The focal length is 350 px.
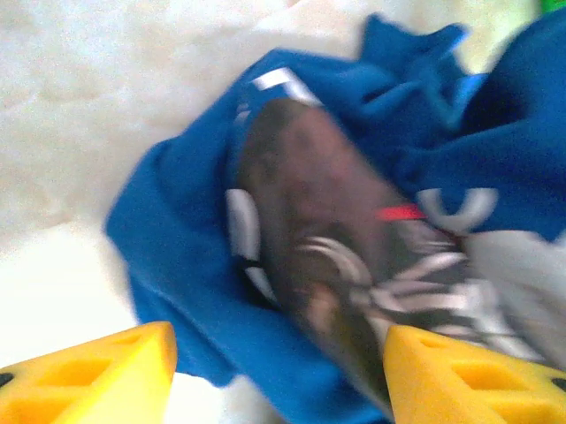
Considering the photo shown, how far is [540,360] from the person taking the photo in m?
0.086

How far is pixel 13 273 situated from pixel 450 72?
27.6 cm

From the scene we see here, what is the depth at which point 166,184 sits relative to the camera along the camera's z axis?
12.4 centimetres

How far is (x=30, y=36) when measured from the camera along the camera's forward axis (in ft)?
0.391

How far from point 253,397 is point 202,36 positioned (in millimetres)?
175

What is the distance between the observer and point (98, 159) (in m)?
0.133

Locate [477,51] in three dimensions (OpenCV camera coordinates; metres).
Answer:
(0.167, -0.137, 0.287)

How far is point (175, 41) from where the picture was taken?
0.482 feet

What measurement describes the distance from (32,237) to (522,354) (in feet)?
0.510

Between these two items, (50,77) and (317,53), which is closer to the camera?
(50,77)

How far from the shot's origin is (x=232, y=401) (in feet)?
0.555

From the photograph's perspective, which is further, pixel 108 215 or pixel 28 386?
pixel 108 215

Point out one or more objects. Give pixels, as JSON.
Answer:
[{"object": "heaped blue cloth", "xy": [177, 265]}]

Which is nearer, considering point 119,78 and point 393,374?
point 393,374

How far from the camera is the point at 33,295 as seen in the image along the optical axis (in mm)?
122

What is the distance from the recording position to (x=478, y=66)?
0.946ft

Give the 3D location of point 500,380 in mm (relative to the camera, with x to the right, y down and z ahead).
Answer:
(45, 33, 69)

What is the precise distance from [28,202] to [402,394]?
132 mm
